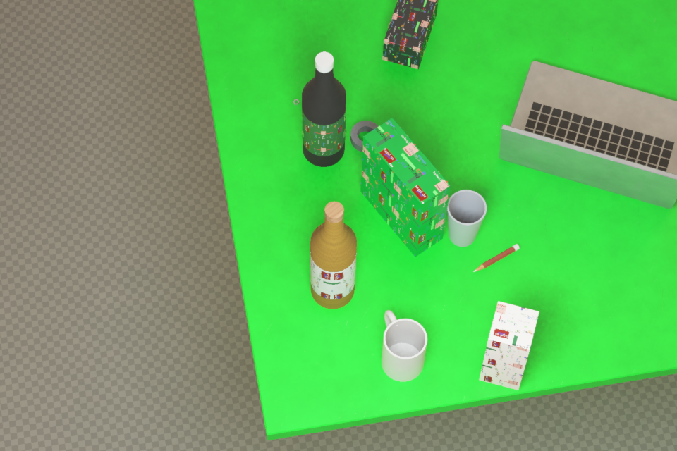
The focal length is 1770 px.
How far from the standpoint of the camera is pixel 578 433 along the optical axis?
12.761 ft

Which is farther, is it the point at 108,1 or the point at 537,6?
the point at 108,1

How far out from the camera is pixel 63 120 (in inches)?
166.46

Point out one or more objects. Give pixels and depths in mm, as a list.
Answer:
- laptop (596, 128): 3188 mm
- box (404, 187): 2926 mm

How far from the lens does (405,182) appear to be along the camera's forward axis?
2.919 metres

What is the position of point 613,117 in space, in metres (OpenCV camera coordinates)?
(0.498, -0.196, 3.199)

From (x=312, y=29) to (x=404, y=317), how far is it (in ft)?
1.988

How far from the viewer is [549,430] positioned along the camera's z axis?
3.892 metres

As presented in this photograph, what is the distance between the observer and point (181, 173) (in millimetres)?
4168

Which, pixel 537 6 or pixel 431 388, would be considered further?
pixel 537 6

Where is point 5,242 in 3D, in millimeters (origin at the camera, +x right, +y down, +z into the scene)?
(-769, 38, 4082)

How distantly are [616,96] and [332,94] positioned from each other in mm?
572

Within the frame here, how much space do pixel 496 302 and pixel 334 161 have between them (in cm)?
38.8

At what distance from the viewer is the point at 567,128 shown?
10.454ft

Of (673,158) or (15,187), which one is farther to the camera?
(15,187)

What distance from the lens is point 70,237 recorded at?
13.414ft

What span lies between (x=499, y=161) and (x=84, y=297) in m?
1.246

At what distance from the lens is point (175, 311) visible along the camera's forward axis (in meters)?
4.009
